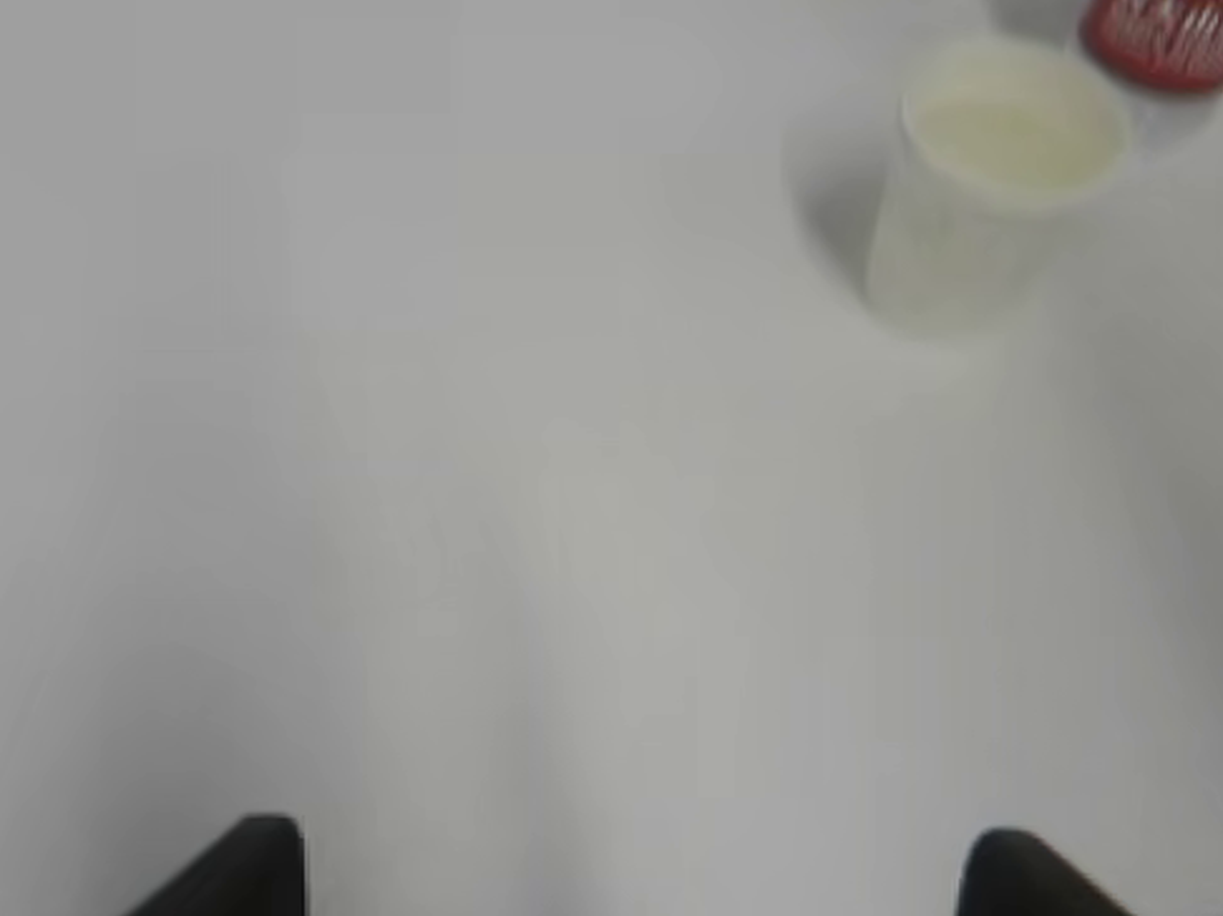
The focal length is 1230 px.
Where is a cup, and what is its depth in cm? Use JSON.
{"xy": [1012, 129], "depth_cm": 39.5}
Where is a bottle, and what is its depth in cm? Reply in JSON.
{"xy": [1181, 44], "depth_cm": 45.9}
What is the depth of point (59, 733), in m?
0.350
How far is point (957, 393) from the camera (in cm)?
43.3
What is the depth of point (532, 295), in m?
0.443
